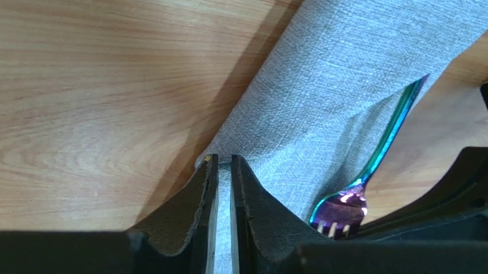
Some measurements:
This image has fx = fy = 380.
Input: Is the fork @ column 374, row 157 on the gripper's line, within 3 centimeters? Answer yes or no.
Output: No
